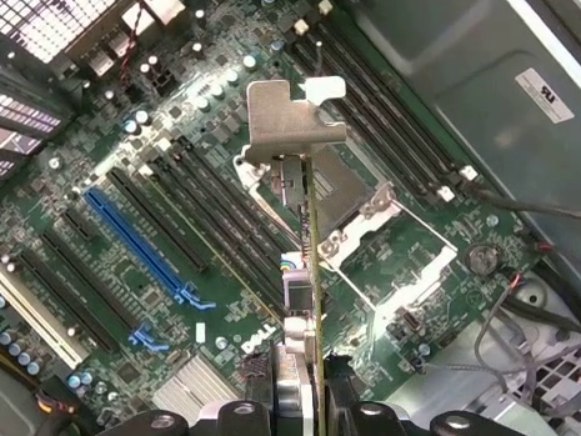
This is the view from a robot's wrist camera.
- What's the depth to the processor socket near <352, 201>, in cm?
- Somewhere near 33.5 cm.
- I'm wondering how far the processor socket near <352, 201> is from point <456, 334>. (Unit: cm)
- approx 11.8 cm
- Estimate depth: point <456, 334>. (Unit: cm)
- It's about 34.4 cm away.
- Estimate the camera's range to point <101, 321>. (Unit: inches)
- That's 12.8 in.
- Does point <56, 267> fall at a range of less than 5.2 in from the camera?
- no
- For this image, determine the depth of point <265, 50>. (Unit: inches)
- 13.0 in, roughly.
